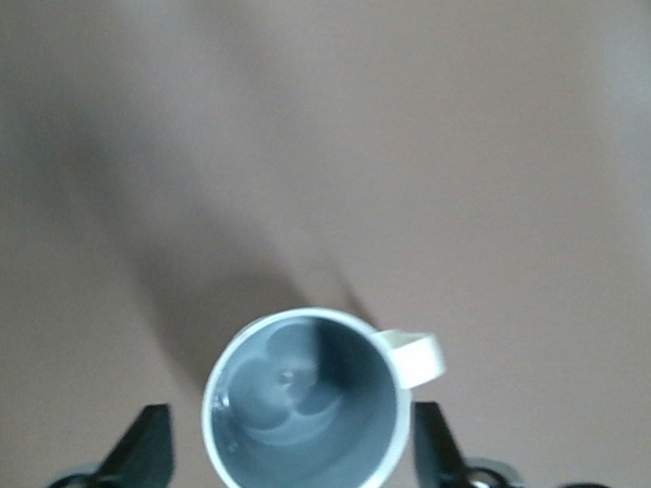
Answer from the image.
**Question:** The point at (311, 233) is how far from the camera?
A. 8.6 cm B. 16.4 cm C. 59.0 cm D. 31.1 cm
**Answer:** D.

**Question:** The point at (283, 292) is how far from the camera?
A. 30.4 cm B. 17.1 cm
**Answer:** A.

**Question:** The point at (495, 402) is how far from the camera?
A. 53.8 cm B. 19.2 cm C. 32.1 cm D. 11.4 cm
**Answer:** C.

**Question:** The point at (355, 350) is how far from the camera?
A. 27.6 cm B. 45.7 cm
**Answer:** A.

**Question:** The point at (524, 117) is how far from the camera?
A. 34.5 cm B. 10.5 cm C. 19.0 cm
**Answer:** A.

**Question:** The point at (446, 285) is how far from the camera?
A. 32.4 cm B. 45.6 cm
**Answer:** A.

